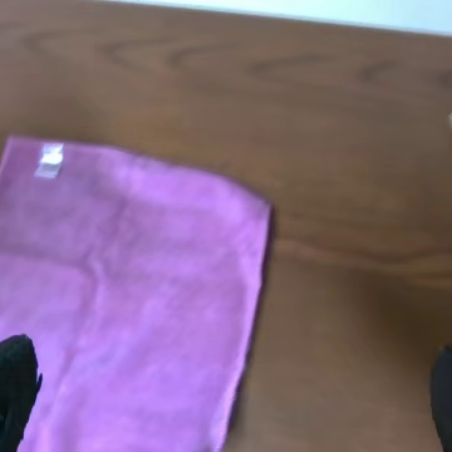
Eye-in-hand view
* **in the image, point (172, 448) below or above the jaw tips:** Below.
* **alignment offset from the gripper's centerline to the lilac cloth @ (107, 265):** Left: 118 mm and down: 123 mm.
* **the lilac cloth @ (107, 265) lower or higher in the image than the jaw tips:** Higher.
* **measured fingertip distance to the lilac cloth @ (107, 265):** 310 mm.
